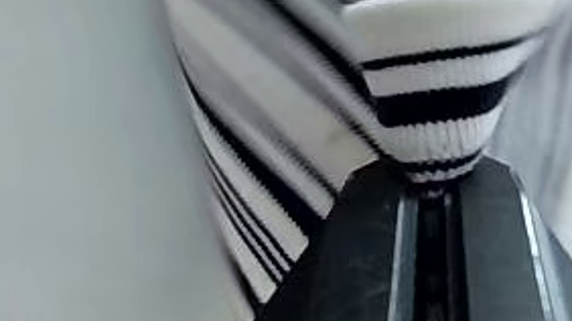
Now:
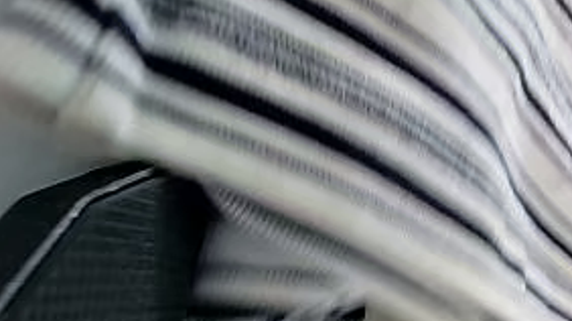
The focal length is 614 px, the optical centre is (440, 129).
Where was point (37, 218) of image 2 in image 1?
on the gripper
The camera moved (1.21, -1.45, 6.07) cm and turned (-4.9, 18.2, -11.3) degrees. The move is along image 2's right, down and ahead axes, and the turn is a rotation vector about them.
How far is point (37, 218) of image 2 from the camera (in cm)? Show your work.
Match in image 1: it moves with the camera, so can't triangulate
Depth by eye ~ 6.5 cm
